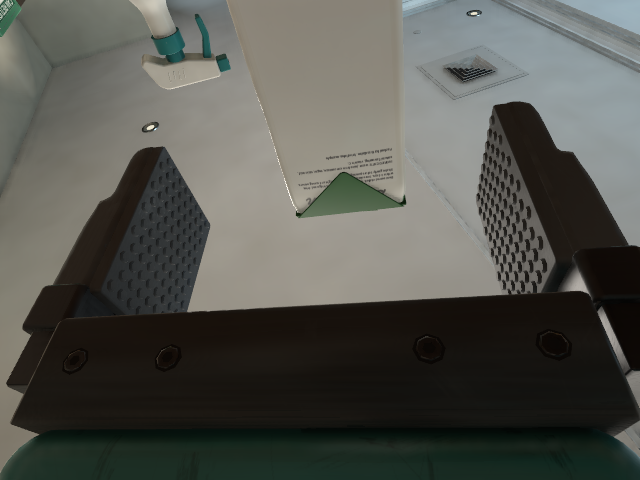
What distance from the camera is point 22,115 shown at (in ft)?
12.48

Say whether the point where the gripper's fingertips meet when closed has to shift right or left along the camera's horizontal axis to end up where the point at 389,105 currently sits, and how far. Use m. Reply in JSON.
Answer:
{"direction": "right", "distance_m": 0.029}

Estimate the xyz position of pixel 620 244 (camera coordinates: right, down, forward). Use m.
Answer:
(0.056, 0.001, 0.074)

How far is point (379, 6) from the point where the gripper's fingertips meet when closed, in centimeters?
7.6

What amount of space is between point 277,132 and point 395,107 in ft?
0.19

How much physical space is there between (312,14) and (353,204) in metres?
0.10

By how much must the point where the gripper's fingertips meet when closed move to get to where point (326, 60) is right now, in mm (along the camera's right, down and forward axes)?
(0, -55, 40)

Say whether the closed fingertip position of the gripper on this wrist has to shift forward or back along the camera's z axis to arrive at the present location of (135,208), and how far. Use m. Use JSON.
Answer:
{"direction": "back", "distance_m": 0.024}

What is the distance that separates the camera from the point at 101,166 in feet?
10.27

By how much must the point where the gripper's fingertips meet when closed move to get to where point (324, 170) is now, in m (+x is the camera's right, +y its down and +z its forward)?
(0.000, -0.016, 0.085)

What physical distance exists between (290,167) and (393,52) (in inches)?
3.03

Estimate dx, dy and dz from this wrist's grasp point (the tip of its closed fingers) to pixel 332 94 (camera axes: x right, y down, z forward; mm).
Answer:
(3, -45, 52)

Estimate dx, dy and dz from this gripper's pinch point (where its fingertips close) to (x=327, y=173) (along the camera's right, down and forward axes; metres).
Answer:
(0.001, -0.015, 0.086)

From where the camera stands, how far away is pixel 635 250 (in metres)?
0.07

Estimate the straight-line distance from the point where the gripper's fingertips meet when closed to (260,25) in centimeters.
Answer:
7.6

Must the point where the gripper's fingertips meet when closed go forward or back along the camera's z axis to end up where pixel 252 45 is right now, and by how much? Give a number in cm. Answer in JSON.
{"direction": "forward", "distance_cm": 3.7}

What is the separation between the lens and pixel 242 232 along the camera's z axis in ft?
7.75

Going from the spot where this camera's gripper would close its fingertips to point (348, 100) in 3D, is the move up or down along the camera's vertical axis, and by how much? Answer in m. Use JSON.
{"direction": "up", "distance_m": 0.043}

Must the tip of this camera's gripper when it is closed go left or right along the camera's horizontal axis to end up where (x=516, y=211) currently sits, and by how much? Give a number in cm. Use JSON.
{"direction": "right", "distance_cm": 4.4}

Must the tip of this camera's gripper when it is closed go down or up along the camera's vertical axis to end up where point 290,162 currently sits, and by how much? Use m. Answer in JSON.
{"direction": "up", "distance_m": 0.020}
